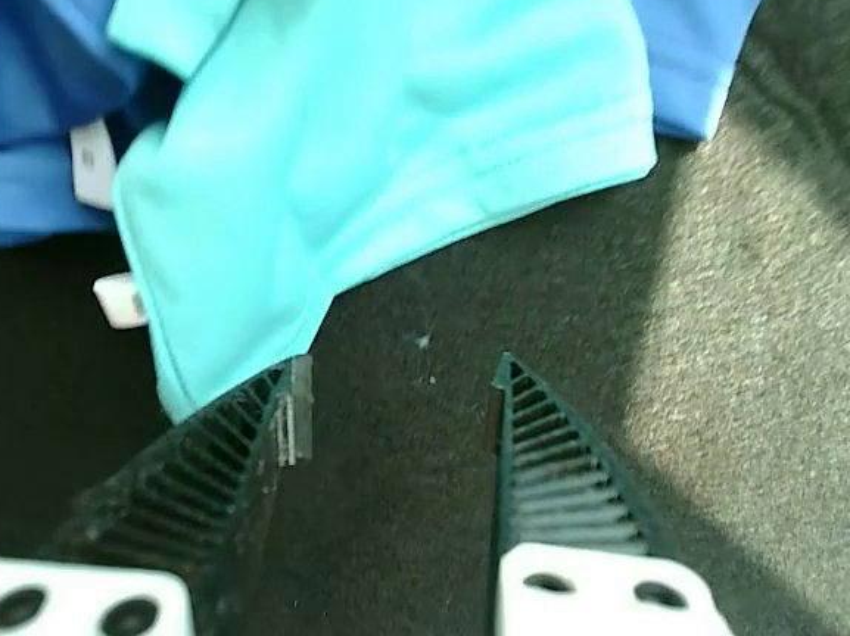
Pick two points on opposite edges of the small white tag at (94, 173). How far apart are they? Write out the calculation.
Actual size ≈ 1.9 cm
Opposite edges: (91, 124), (97, 207)
Size in pixels = √((97 - 91)² + (207 - 124)²) = 83 px
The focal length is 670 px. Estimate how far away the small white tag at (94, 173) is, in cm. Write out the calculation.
Distance = focal length · actual size / size in pixels = 670 · 1.9 / 83 = 15.3 cm
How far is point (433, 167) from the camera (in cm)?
16.7
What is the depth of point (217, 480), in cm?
9.5
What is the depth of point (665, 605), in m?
0.076
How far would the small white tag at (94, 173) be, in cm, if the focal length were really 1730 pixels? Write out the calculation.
Distance = focal length · actual size / size in pixels = 1730 · 1.9 / 83 = 39.6 cm
